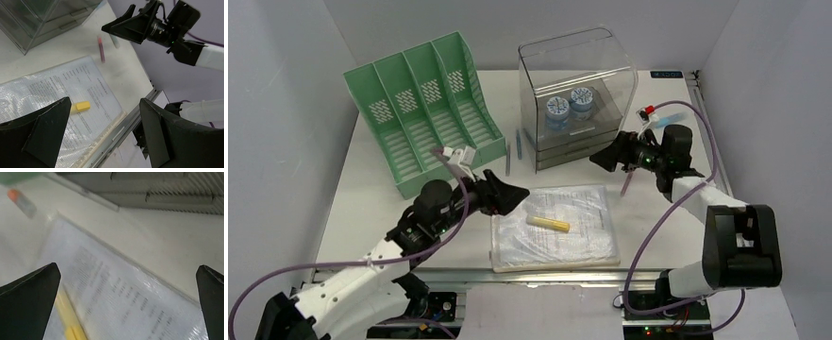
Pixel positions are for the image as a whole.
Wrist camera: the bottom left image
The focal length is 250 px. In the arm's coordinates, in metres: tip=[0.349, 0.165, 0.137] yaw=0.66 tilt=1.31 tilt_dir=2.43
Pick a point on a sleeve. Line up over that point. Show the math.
Sleeve: at (126, 321)
Spot straight below the gripper: (205, 295)
Error right in the image ≈ -0.099 m
Error up in the image ≈ -0.022 m
Image right, in the arm's axes = (cos(yaw), sin(yaw)) = (cos(0.66), sin(0.66)) = (0.790, 0.613)
Image up, in the arm's axes = (-sin(yaw), cos(yaw)) = (-0.613, 0.790)
Move = error right · image right + error up · image up = -0.099 · (0.790, 0.613) + (-0.022) · (-0.613, 0.790) = (-0.065, -0.078) m
Target = tip + move = (0.349, 0.165) + (-0.065, -0.078) = (0.284, 0.087) m
Distance to move = √((-0.065)² + (-0.078)²) = 0.102 m
Lined up to begin with (within 0.02 m)? 0.102 ≥ 0.02, so no
